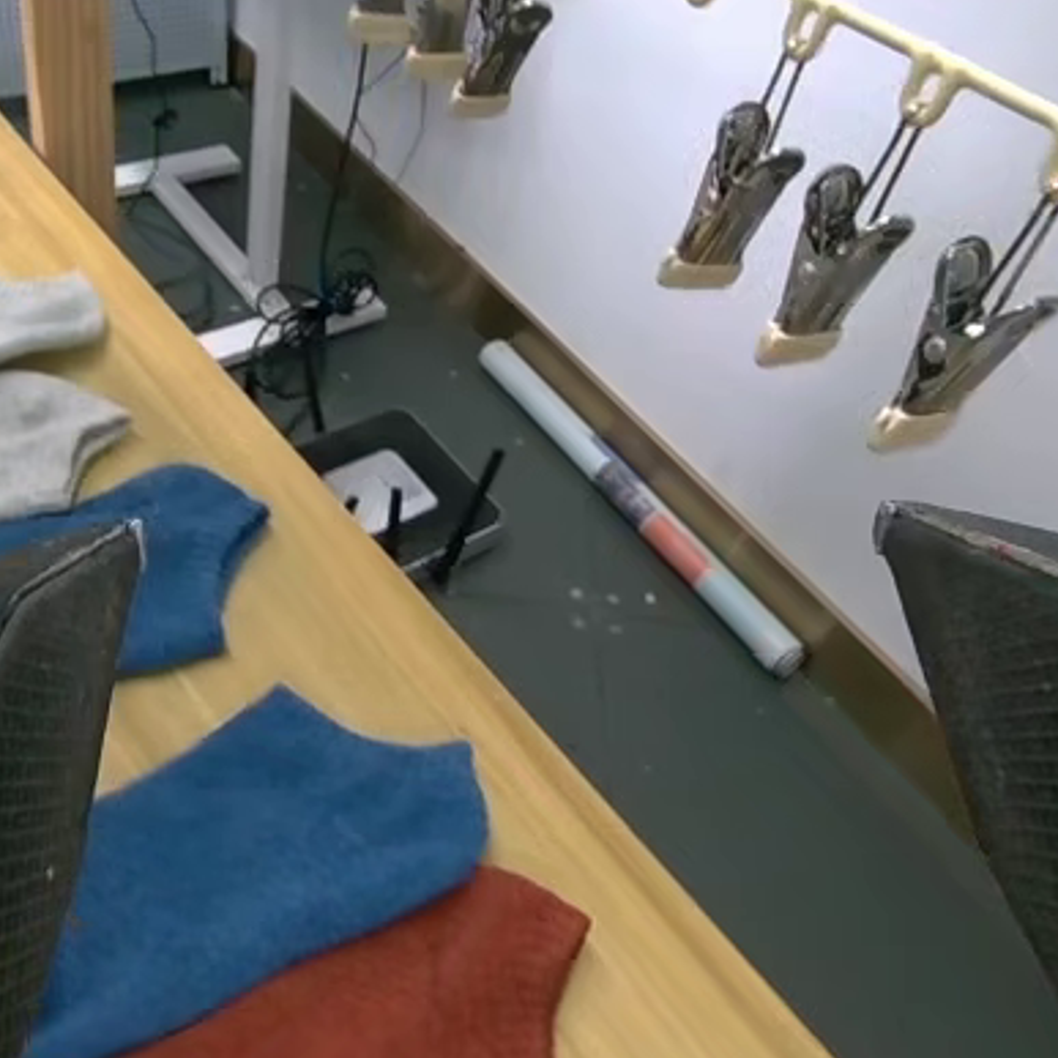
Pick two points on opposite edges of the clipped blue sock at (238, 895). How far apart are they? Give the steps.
True span ≈ 7.7 cm
Edge pixels: (172, 764), (276, 971)
Span in pixels = √((276 - 172)² + (971 - 764)²) = 232 px
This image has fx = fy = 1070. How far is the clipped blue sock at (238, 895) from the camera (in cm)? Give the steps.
Depth = focal length · true span / span in pixels = 1070 · 7.7 / 232 = 35.5 cm
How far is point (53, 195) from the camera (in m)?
0.615
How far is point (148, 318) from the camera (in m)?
0.539
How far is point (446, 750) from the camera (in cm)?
38.1
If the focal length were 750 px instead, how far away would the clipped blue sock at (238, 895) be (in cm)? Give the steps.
Depth = focal length · true span / span in pixels = 750 · 7.7 / 232 = 24.9 cm
